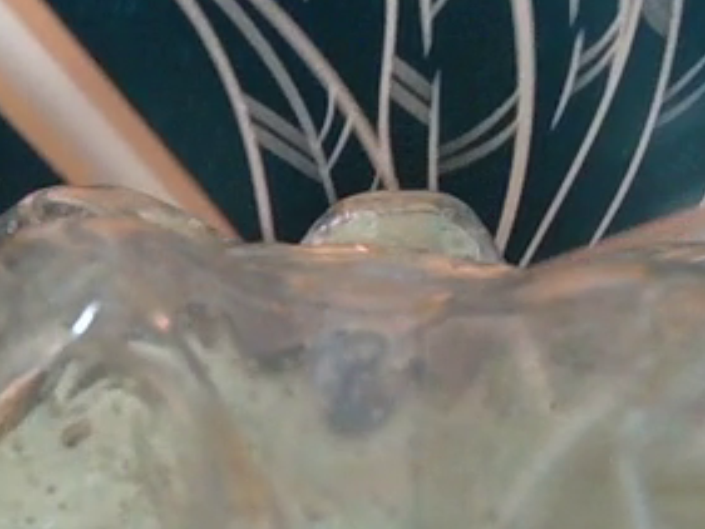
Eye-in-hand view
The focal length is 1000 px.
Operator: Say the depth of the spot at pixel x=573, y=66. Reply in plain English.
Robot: It's about 0.371 metres away.
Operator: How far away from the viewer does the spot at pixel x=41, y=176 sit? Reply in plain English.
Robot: Around 0.388 metres.
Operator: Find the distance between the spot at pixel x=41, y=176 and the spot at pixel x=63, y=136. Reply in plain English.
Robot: ~0.023 metres
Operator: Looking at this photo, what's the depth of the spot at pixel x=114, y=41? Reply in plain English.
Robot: It's roughly 0.348 metres from the lens.
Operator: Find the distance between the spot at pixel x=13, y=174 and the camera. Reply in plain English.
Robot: About 0.385 metres from the camera.
